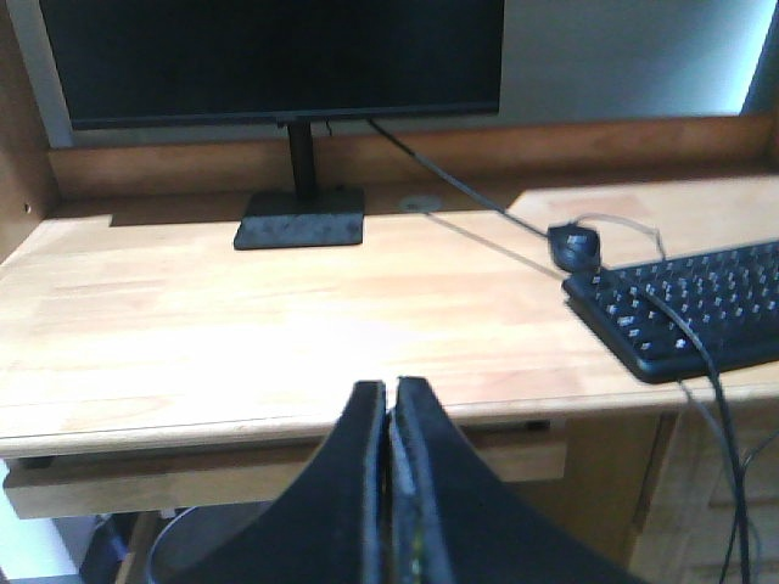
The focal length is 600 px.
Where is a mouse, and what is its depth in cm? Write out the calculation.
Pixel: (575, 247)
Opposite edges: (550, 251), (599, 244)
Size in pixels = √((599 - 550)² + (251 - 244)²) = 49 px
True size ≈ 5.7 cm
Depth = focal length · true size / size in pixels = 600 · 5.7 / 49 = 69.8 cm
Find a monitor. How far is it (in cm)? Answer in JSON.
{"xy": [274, 55], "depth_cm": 74.3}
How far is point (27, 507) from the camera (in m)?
0.570
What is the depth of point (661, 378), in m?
0.550
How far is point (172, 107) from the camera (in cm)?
78.6
